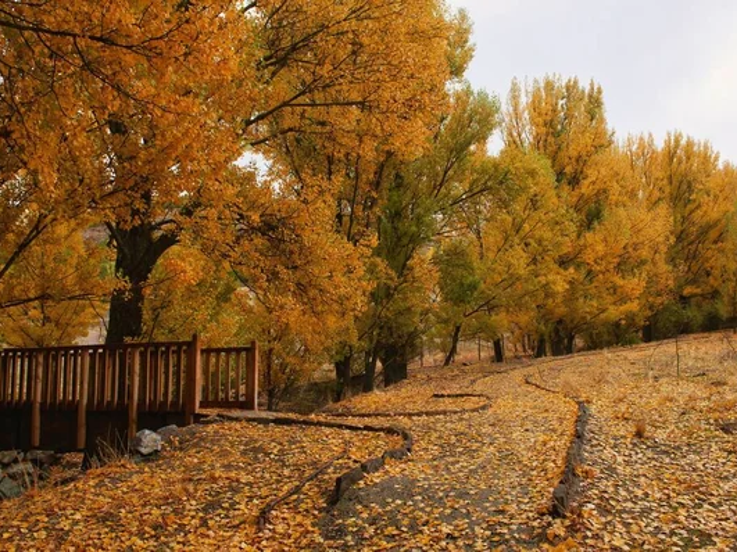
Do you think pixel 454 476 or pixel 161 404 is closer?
pixel 454 476

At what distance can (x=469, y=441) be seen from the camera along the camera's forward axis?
6.84 m

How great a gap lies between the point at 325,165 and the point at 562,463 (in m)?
9.79

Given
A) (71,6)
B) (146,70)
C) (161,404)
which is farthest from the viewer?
(161,404)

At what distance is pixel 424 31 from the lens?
10.8 meters

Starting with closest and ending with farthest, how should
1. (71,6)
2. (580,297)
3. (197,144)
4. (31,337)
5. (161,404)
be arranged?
(71,6) → (197,144) → (161,404) → (31,337) → (580,297)

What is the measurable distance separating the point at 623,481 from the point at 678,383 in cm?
625

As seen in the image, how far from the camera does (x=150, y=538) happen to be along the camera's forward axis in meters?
4.48

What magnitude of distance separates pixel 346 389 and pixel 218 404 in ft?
21.7

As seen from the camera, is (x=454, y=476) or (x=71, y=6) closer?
(x=71, y=6)

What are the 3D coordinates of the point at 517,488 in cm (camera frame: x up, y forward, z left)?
(-170, 488, -118)

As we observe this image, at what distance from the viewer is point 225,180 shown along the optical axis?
29.1 ft

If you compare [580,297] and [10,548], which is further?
[580,297]

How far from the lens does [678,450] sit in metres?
6.22

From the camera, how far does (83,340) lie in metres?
44.3

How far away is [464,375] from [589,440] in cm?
1073

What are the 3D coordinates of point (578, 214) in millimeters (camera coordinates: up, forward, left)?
(2204, 21899, -7467)

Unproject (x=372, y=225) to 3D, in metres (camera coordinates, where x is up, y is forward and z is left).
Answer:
(1.24, 14.87, -0.10)

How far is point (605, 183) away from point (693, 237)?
9.28 m

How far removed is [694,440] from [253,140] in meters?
8.46

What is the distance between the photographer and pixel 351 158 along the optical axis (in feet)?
46.0

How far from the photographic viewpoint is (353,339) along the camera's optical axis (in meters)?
13.2

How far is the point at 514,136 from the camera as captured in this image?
22506 mm
